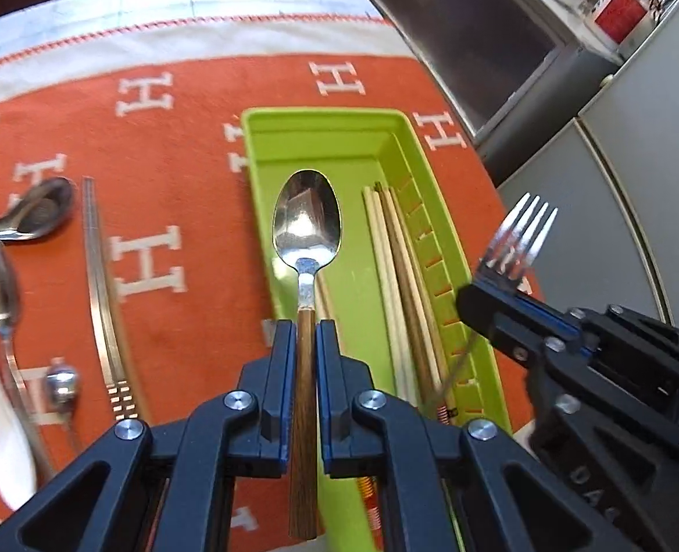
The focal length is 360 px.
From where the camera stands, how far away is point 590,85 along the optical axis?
0.459m

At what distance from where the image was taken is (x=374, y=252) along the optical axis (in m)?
0.244

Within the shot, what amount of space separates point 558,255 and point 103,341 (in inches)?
26.66

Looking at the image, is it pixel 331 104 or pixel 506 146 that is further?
pixel 506 146

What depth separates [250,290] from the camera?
0.215m

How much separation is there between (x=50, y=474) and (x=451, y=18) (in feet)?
3.009

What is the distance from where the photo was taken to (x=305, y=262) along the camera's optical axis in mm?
141

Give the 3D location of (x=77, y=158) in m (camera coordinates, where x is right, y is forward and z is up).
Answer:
(-0.192, 0.200, 0.081)

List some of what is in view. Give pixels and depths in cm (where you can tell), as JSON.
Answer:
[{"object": "green tray", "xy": [317, 129], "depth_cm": 23.0}, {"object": "fork", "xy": [520, 234]}, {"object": "white ceramic spoon", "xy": [3, 426]}, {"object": "small spoon", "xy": [61, 385], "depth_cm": 15.5}, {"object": "wooden-handled spoon", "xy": [308, 222], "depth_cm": 14.6}, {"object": "orange cloth", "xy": [177, 146], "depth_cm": 22.8}]

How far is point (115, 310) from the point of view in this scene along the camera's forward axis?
183mm

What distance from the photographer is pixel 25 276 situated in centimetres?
16.7

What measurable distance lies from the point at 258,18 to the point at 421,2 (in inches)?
23.10

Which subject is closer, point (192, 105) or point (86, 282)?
point (86, 282)

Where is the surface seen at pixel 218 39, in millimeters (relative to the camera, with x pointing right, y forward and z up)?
(-114, 275, 225)

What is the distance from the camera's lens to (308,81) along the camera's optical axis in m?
0.286

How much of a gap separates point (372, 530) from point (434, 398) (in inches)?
3.78

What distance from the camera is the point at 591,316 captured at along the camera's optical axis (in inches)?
4.69

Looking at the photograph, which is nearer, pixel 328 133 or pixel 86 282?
pixel 86 282
